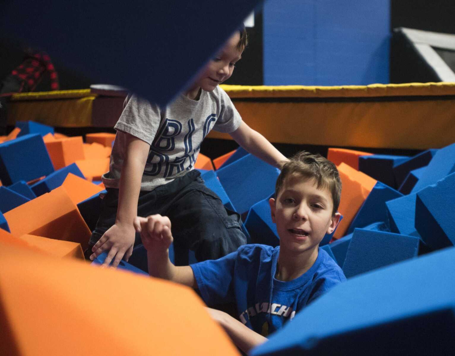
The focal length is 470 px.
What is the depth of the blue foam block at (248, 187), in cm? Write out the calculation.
Endpoints: (228, 197), (279, 170)
Actual size ~ 19.0 cm
Size in the image = sqrt((279 - 228)**2 + (197 - 170)**2) = 58 px
Depth = focal length * actual size / size in the image = 470 * 19.0 / 58 = 154.0 cm
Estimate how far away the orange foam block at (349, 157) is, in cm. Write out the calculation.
Endpoints: (329, 148), (370, 155)
Actual size ~ 18.0 cm
Size in the image = sqrt((370 - 329)**2 + (155 - 148)**2) = 42 px
Depth = focal length * actual size / size in the image = 470 * 18.0 / 42 = 201.4 cm
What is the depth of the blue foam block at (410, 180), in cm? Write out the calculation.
Endpoints: (422, 167), (404, 195)
Actual size ~ 11.7 cm
Size in the image = sqrt((422 - 404)**2 + (195 - 167)**2) = 33 px
Depth = focal length * actual size / size in the image = 470 * 11.7 / 33 = 166.6 cm
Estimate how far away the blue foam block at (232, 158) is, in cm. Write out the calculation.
Endpoints: (219, 167), (247, 151)
Actual size ~ 12.8 cm
Size in the image = sqrt((247 - 219)**2 + (167 - 151)**2) = 32 px
Depth = focal length * actual size / size in the image = 470 * 12.8 / 32 = 188.0 cm
